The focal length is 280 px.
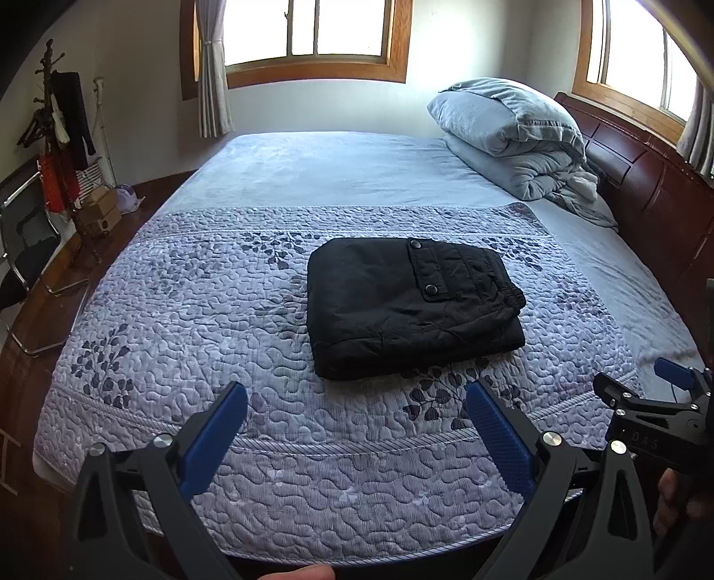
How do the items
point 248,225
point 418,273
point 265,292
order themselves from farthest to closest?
point 248,225 → point 265,292 → point 418,273

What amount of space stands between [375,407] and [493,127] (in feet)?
3.49

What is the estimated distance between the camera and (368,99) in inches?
61.90

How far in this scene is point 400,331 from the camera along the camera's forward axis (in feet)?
1.09

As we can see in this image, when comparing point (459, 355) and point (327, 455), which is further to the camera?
point (459, 355)

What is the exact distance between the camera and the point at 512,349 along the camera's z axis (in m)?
0.40

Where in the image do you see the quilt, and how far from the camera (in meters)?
[179,312], 0.422 meters

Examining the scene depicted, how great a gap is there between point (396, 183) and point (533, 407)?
31.83 inches

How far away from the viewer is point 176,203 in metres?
0.76

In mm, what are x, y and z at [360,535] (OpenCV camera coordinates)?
(4, 260, 226)

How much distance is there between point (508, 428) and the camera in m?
0.08

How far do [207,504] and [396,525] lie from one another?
22.5cm

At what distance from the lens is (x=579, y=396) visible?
348 mm

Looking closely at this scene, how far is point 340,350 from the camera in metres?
0.31

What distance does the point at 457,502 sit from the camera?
0.26m

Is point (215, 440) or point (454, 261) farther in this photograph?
point (454, 261)

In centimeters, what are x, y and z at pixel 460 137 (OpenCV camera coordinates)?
(48.0, -77.1, 103.8)

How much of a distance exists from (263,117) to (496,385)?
2.10 m
